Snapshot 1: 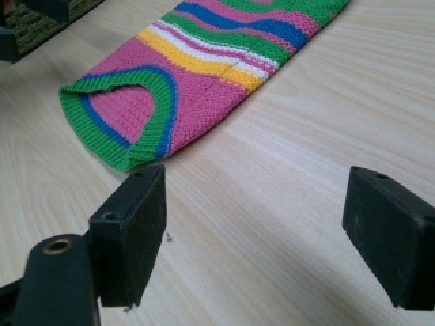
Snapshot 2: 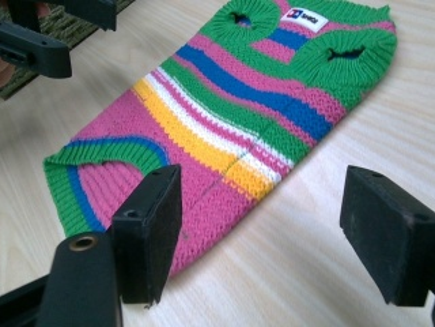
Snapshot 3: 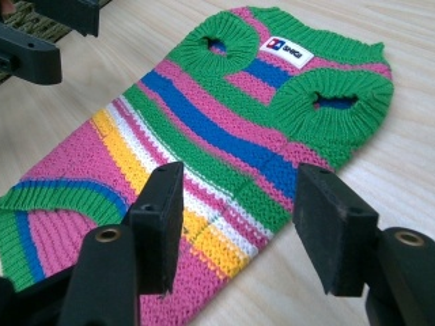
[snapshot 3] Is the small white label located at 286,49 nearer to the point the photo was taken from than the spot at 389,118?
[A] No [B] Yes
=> A
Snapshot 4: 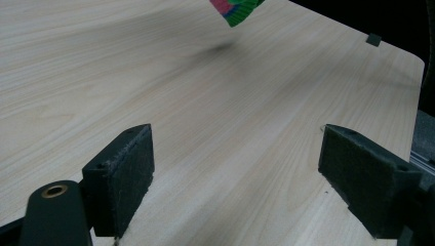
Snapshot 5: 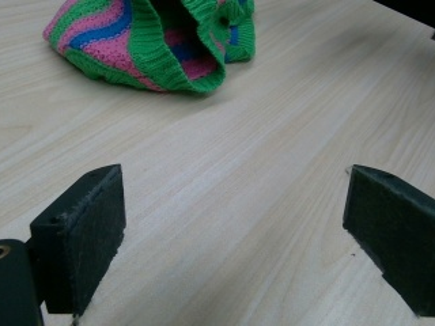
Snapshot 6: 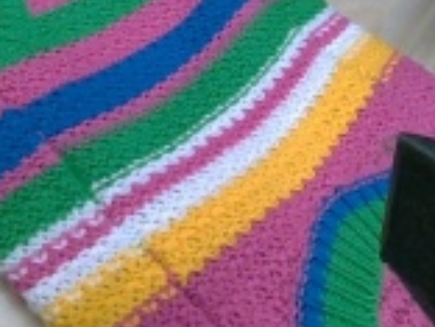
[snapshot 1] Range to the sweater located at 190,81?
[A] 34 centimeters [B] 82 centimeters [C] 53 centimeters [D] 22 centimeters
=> D
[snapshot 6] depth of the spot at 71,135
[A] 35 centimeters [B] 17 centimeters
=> B
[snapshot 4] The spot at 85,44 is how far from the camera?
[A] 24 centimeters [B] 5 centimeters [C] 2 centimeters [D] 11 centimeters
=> A
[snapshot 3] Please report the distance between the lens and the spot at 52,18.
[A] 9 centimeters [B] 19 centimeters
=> B
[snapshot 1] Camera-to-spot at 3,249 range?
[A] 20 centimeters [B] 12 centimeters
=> A
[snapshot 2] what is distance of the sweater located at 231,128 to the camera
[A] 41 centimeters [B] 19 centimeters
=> B
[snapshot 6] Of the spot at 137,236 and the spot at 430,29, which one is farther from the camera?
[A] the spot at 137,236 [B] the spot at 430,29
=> B
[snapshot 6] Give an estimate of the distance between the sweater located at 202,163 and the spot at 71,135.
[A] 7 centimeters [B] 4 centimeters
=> B
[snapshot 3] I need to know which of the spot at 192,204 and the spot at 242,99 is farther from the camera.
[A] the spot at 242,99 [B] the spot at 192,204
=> A
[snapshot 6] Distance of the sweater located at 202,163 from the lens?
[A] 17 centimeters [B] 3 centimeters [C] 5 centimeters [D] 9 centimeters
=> A
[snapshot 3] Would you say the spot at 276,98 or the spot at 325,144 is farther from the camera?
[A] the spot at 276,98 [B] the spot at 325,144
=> A
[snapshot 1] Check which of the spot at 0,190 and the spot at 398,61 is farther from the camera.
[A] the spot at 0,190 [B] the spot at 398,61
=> A
